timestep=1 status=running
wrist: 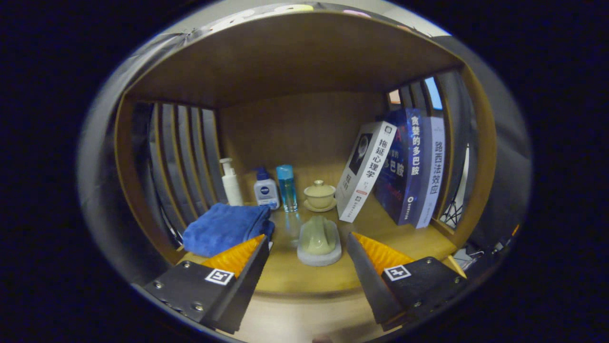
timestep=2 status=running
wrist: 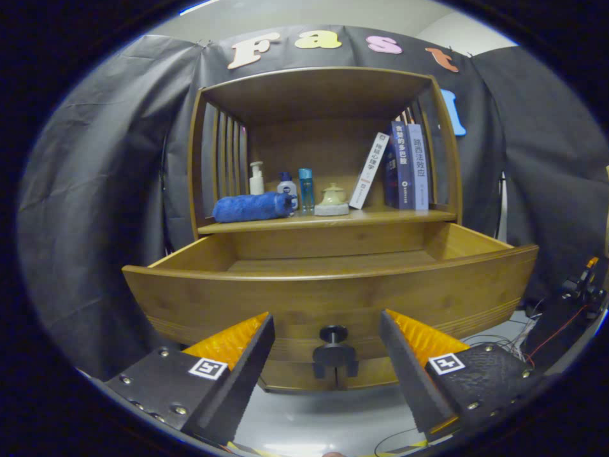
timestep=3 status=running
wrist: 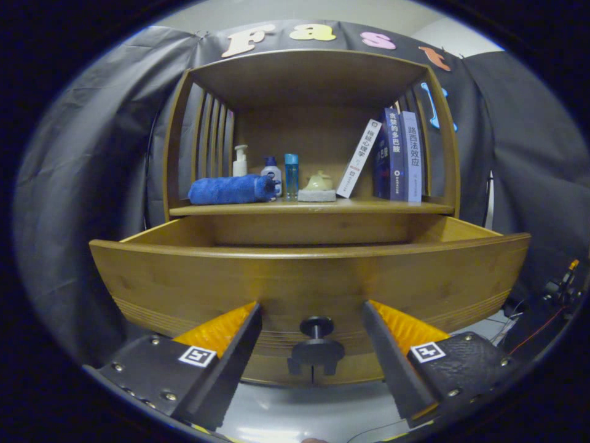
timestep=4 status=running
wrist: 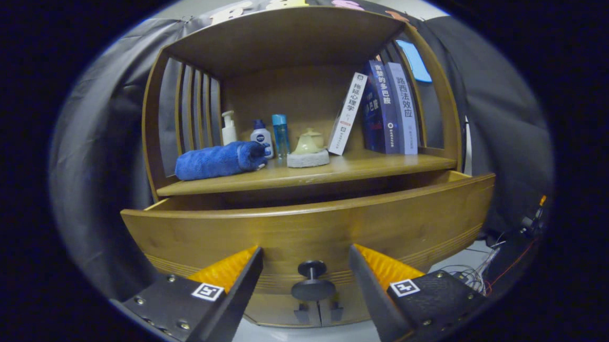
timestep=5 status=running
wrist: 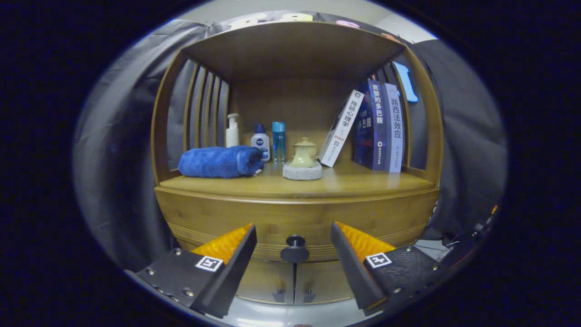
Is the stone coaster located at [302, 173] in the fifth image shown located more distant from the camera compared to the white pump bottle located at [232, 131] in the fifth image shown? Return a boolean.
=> False
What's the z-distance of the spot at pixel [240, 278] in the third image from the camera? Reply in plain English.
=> The distance between the lens and the spot at pixel [240, 278] in the third image is 14.1 centimetres.
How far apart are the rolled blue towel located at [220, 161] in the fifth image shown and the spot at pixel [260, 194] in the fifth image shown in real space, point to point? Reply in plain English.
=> Straight-line distance, the rolled blue towel located at [220, 161] in the fifth image shown to the spot at pixel [260, 194] in the fifth image shown: 11.6 centimetres.
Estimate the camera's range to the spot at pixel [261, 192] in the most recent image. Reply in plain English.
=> The image puts the spot at pixel [261, 192] in the most recent image at a depth of 19.7 centimetres.
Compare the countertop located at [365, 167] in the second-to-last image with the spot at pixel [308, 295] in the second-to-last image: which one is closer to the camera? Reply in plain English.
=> When the countertop located at [365, 167] in the second-to-last image and the spot at pixel [308, 295] in the second-to-last image are compared by distance to the camera, the closer is the spot at pixel [308, 295] in the second-to-last image.
